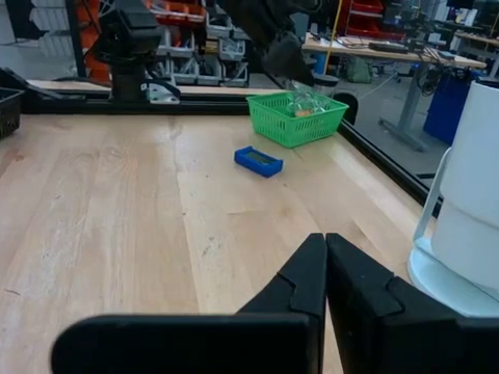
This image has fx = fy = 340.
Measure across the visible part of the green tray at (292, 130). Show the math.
Actual size ≈ 15.3 cm
Edges: (252, 119), (340, 119)
Apparent size = 340 − 252 = 88 px
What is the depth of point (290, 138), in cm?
53.7
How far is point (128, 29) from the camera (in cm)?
50.2
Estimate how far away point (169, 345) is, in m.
0.036
